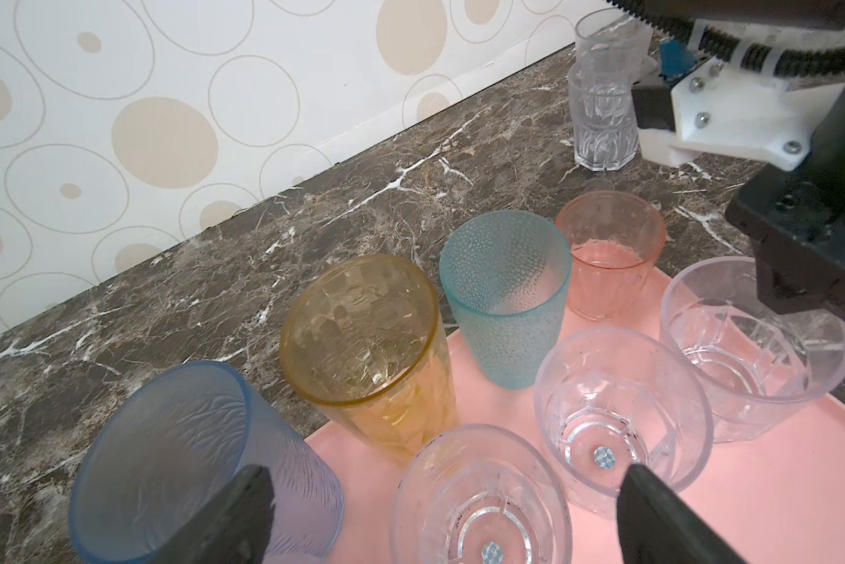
- Question for the scene: gripper goes 20 cm ahead in its facing direction — is the pink tray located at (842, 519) still beyond it?
- No.
- How far is the frosted tumbler located at (193, 426) from the end of the gripper fingers? Round it.
- 17 cm.
- For the next grasp on the pink tray, shift left or shift right?
- Right.
